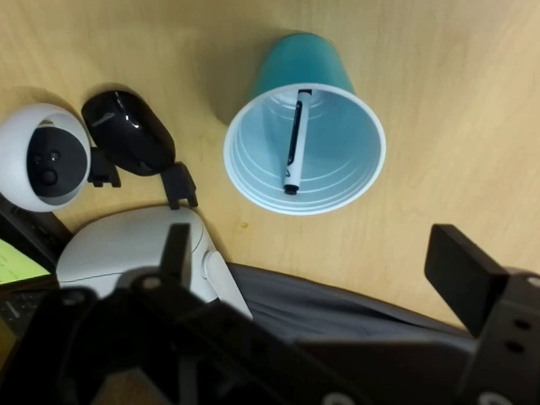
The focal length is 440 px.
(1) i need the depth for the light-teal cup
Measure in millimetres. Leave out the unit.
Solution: 302
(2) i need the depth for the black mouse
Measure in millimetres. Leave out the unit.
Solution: 376
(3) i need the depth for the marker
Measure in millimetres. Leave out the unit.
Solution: 307
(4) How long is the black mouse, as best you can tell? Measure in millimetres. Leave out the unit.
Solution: 87
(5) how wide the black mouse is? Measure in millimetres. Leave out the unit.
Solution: 57
